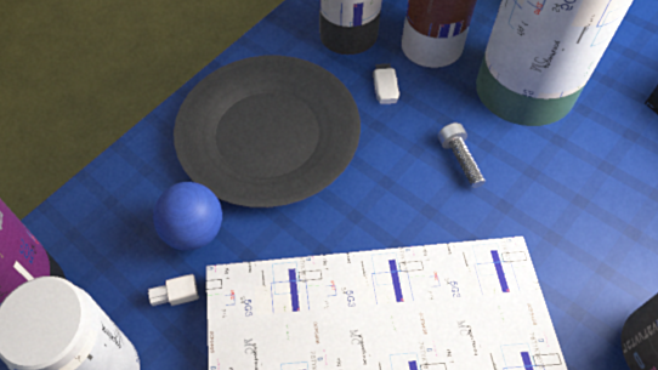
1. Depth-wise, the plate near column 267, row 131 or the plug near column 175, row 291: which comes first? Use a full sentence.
The plate near column 267, row 131 and the plug near column 175, row 291 differ in depth, and the closer of them is the plug.
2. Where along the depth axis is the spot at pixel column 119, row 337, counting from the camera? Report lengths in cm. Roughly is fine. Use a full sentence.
In camera coordinates, the spot at pixel column 119, row 337 has a depth of 42 cm.
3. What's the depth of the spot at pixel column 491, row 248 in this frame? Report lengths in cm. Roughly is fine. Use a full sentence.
The picture puts the spot at pixel column 491, row 248 at a depth of 50 cm.
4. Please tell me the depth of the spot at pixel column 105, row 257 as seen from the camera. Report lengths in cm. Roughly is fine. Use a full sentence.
In this image, the depth of the spot at pixel column 105, row 257 is roughly 51 cm.
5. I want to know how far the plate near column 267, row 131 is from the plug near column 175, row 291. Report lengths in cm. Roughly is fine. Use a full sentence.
The plug near column 175, row 291 lies at a distance from the plate near column 267, row 131 of about 18 cm.
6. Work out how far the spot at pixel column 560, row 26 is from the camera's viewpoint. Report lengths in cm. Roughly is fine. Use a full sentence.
The spot at pixel column 560, row 26 has a depth from the camera of 48 cm.
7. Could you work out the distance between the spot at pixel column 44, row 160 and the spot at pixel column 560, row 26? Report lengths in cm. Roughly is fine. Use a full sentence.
The estimated distance from the spot at pixel column 560, row 26 to the spot at pixel column 44, row 160 is 113 cm.
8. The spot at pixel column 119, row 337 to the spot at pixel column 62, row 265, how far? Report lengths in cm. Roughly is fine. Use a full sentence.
The estimated distance from the spot at pixel column 62, row 265 to the spot at pixel column 119, row 337 is 13 cm.
